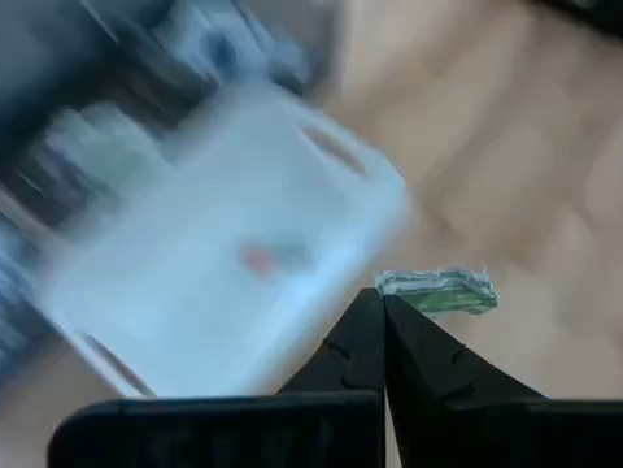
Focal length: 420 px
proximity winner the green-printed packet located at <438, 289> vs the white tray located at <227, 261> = green-printed packet
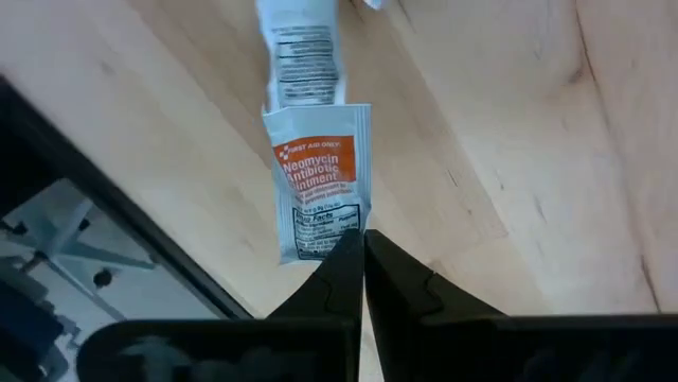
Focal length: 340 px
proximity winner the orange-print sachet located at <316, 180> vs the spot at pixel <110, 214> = orange-print sachet located at <316, 180>
